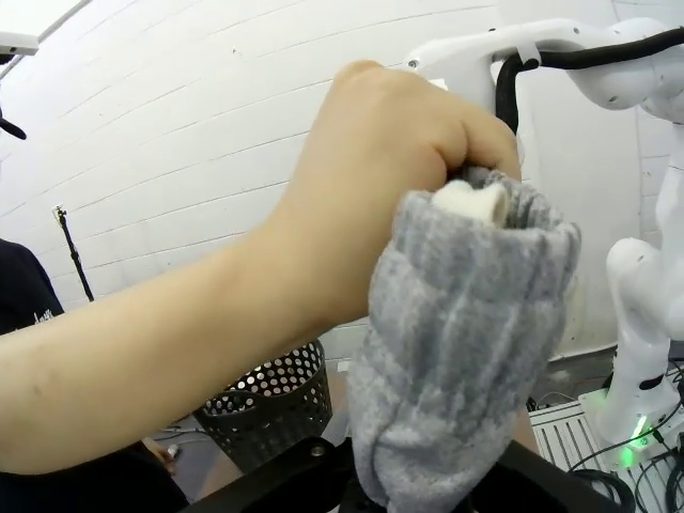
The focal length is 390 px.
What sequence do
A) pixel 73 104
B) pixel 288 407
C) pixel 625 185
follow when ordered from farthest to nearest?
pixel 73 104 → pixel 625 185 → pixel 288 407

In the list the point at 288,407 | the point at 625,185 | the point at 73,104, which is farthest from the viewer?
the point at 73,104

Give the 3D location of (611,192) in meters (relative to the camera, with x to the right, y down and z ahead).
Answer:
(1.237, -0.315, 1.441)

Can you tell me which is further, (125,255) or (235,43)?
(125,255)

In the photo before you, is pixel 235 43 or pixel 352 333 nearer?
pixel 235 43

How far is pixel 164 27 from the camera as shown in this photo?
59.64 inches

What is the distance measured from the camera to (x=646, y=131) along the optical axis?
1314 millimetres

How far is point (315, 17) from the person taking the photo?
1450 millimetres

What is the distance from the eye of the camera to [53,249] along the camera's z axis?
2016 millimetres

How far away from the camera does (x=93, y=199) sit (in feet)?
6.070

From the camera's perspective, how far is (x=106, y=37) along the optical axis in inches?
60.66

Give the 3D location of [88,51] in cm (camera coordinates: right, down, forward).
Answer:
(-138.9, -115.5, 157.1)

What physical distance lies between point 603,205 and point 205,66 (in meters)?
1.943

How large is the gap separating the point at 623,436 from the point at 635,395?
98 mm

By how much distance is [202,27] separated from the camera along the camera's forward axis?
4.947 ft

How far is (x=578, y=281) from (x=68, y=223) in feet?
9.256

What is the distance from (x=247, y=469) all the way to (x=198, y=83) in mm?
1654

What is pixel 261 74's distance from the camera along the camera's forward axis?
5.111 feet

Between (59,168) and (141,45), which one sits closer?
(141,45)

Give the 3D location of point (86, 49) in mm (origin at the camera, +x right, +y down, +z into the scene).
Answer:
(-1406, -1172, 1566)

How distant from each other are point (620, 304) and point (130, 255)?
7.039 feet

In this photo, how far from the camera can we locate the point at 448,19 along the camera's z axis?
1374 millimetres

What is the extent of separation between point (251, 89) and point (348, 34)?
493 millimetres
